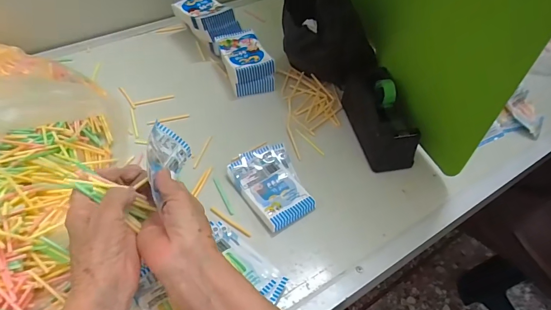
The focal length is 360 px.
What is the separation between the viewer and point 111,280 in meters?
0.29

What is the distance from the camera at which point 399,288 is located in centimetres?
105.2

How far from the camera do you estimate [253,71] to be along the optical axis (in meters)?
0.57

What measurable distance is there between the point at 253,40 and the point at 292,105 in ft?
0.46

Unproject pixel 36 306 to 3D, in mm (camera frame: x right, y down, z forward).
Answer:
(-239, 152, 361)

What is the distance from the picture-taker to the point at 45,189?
1.494ft

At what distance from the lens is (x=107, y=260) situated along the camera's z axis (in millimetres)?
294

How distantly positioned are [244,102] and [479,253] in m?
0.94

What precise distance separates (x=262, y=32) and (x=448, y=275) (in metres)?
0.90

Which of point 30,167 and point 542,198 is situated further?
point 542,198

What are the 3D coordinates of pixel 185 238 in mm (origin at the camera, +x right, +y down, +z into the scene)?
(-77, 72, 308)

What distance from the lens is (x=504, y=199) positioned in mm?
722

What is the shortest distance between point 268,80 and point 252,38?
0.09 m

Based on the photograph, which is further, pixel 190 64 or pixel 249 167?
pixel 190 64

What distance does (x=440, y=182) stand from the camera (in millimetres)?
492

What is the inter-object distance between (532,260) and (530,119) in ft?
0.96

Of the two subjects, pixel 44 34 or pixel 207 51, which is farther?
pixel 44 34

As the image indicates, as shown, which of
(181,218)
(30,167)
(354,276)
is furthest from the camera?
(30,167)

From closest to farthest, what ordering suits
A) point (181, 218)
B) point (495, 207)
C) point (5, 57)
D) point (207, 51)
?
point (181, 218) < point (5, 57) < point (207, 51) < point (495, 207)

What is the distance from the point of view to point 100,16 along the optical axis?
0.79 metres

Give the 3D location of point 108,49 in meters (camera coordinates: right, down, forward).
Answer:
(-0.304, -0.193, 0.656)

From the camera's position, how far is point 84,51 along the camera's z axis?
643 millimetres

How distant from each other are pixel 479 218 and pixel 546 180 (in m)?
0.15
